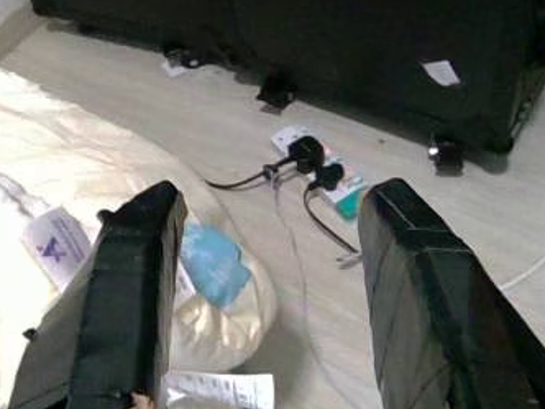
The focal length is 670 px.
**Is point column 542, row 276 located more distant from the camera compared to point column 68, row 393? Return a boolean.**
true

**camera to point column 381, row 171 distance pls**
102.0 cm from the camera.

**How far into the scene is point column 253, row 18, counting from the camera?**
Approximately 96.6 cm.

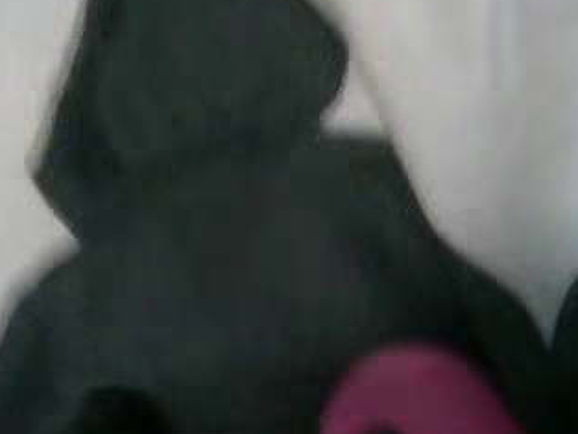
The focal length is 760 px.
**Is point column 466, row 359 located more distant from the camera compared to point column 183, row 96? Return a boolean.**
false

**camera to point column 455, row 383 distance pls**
8.9 cm from the camera.

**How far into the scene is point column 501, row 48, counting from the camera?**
Approximately 10.0 cm.

